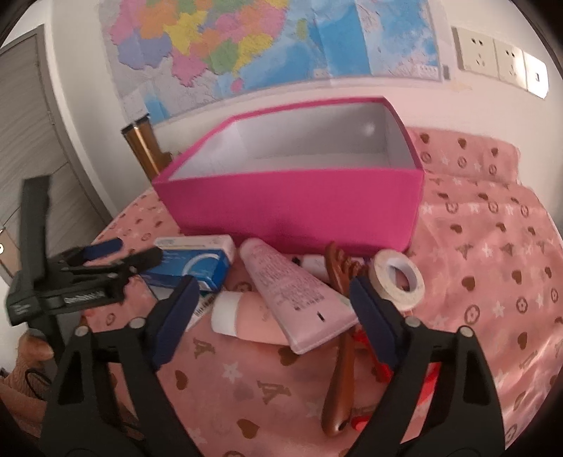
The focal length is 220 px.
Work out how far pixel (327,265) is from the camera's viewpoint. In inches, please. Approximately 5.9 inches
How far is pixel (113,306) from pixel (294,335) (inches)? Approximately 10.8 inches
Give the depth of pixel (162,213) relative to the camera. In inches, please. Approximately 15.6 inches
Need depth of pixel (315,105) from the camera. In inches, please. Approximately 13.1 inches
